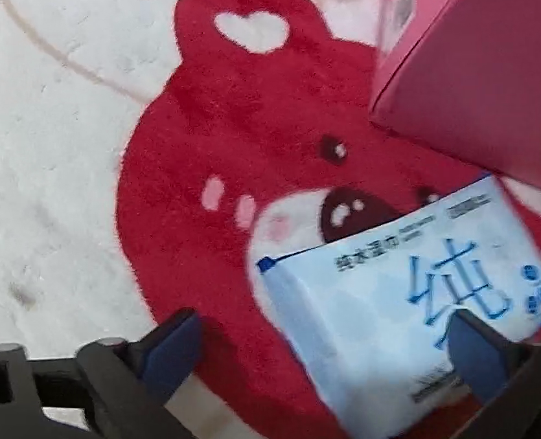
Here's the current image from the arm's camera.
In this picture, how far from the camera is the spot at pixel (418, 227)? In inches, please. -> 7.3 in.
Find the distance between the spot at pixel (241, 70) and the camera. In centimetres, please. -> 21.7 cm.
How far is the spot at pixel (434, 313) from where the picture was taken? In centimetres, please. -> 17.2 cm.
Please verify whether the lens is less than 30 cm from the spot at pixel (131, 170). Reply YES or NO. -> YES.
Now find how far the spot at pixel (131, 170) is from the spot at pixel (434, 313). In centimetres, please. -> 13.0 cm.
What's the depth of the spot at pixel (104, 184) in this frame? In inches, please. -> 7.2 in.
